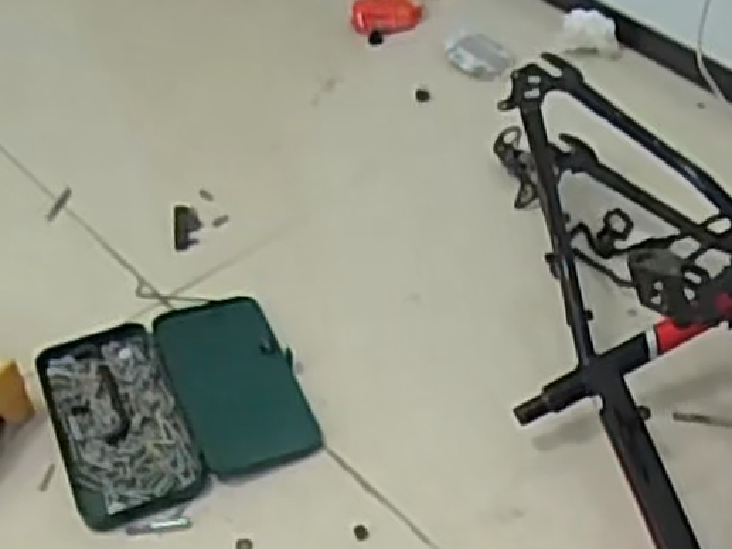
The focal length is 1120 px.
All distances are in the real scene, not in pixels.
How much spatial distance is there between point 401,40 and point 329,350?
23.13 inches

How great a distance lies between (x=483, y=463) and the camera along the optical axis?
3.740 feet

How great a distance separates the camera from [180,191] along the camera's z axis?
1.419 m

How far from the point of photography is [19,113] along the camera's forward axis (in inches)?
60.84

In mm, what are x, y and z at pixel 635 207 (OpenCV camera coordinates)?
(327, -83, 1330)

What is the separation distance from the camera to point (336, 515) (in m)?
1.113

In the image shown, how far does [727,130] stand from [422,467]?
727 mm

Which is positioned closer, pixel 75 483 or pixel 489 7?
pixel 75 483

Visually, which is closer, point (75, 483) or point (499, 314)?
point (75, 483)

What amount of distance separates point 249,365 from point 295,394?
0.066 metres

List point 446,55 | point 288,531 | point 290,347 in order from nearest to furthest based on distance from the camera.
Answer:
point 288,531
point 290,347
point 446,55

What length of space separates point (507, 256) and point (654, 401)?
0.920 ft

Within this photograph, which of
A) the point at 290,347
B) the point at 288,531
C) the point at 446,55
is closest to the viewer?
the point at 288,531

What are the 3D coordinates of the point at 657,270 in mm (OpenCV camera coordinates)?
(263, -4, 981)

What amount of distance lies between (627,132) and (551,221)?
158 millimetres

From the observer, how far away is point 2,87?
62.31 inches

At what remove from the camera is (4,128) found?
1542mm

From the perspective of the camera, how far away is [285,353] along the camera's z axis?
1.254m

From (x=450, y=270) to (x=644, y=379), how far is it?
28.5 cm

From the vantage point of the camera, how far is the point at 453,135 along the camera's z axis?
1.534m

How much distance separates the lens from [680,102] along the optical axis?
156.5cm

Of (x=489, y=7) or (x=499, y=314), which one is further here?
(x=489, y=7)

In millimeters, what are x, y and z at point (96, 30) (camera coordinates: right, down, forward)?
(-368, -342, 1697)
